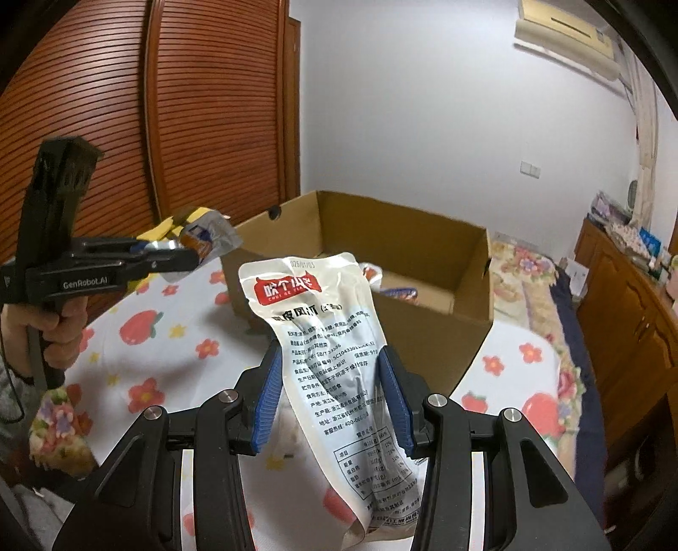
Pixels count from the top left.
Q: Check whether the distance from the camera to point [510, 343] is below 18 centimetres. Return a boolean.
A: False
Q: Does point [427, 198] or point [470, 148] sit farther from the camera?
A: Point [427, 198].
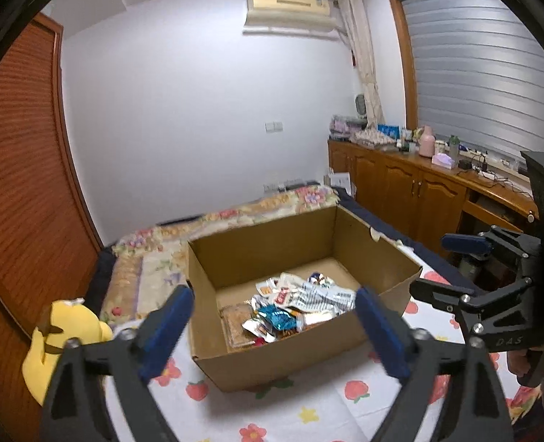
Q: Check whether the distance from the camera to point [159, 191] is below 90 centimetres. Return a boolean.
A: False
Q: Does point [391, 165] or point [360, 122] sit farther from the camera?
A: Point [360, 122].
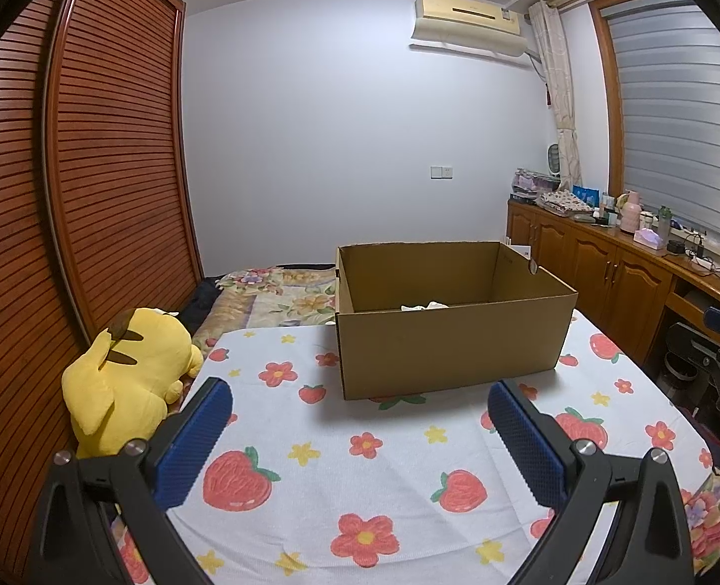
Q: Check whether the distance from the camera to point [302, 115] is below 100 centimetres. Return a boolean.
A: False
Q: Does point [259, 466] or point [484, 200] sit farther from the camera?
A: Point [484, 200].
